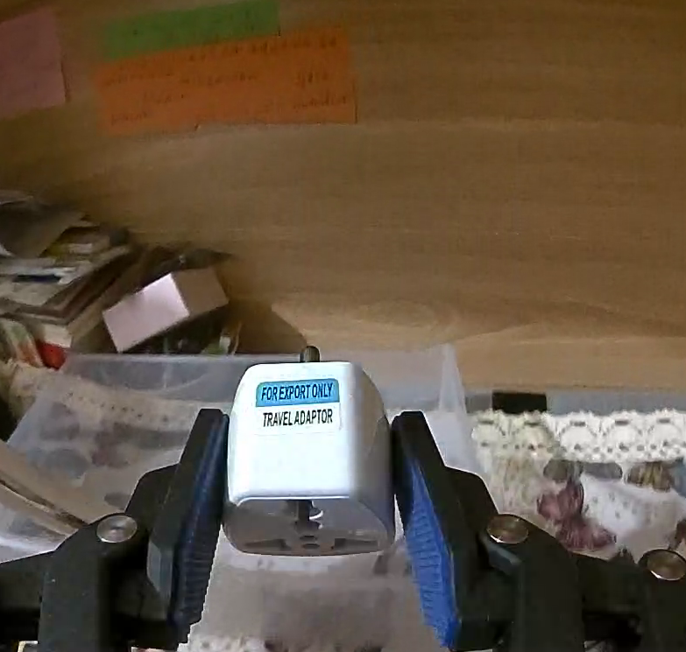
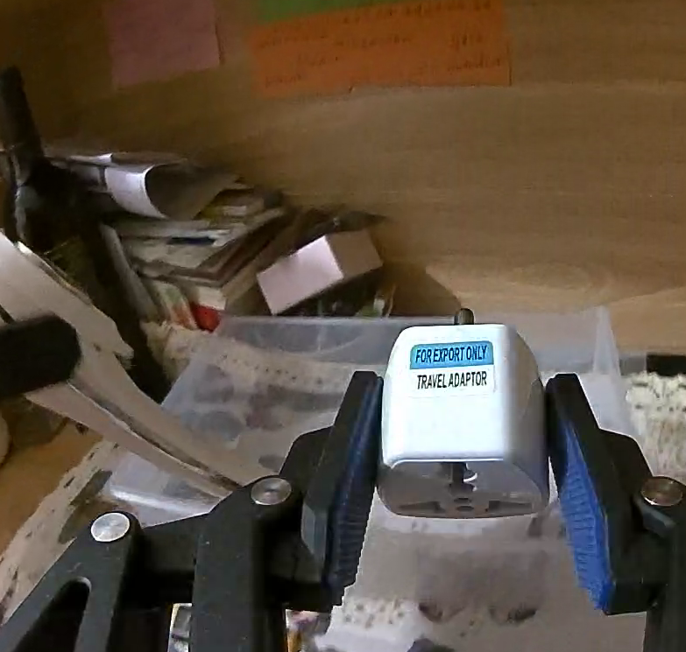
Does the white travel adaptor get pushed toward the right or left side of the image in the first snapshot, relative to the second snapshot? Left.
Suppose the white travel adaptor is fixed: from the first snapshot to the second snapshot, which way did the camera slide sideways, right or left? Left.
